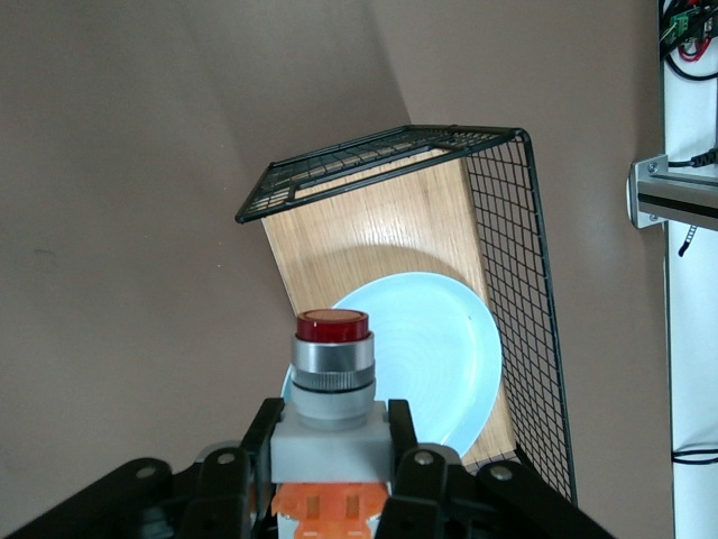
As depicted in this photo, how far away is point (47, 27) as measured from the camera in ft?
1.274

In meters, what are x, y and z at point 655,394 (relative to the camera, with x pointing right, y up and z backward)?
(0.422, -0.173, -0.620)

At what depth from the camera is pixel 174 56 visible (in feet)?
1.338

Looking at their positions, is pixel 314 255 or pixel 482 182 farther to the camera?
pixel 482 182

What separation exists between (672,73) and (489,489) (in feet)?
1.859

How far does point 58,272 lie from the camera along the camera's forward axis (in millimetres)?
457

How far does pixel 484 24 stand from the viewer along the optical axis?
17.07 inches

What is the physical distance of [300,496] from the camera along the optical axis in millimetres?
133

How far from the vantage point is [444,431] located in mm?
385

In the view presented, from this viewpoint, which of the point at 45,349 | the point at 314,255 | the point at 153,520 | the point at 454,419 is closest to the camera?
the point at 153,520

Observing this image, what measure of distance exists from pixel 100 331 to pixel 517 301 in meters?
0.484

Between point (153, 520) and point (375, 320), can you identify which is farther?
point (375, 320)

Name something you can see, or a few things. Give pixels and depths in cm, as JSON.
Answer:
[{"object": "plate", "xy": [433, 359], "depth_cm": 36.1}, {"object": "button", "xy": [332, 381], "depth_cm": 13.6}]

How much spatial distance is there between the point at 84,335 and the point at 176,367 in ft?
0.343

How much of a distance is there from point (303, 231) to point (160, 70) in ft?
0.792

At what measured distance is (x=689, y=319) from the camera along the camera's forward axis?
59.2cm

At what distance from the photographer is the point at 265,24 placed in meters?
0.409

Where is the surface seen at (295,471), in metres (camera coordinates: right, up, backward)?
(-0.020, -0.060, -0.132)
